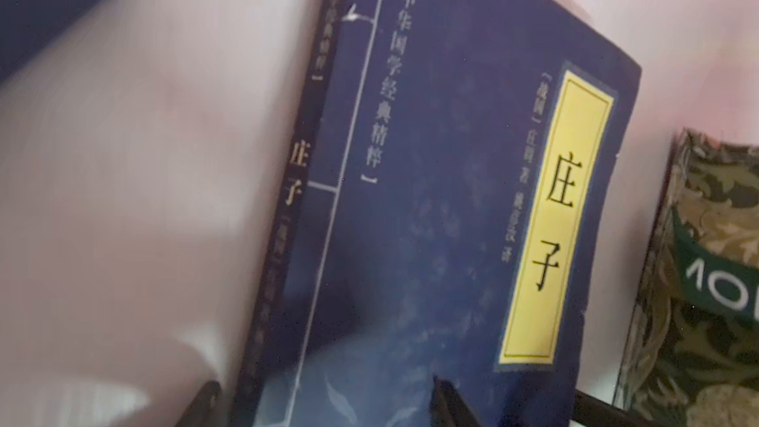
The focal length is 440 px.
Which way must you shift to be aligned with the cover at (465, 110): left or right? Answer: right
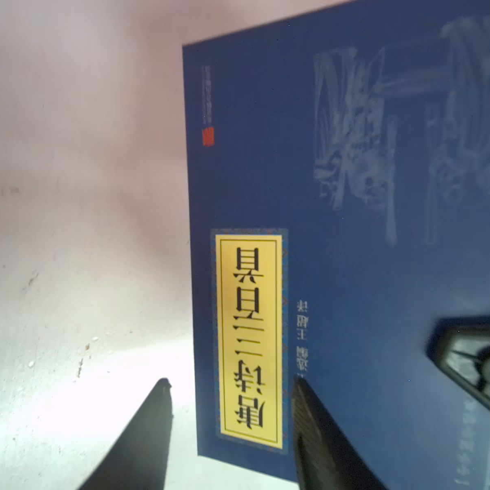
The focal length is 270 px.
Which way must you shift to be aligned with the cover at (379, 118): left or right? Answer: right
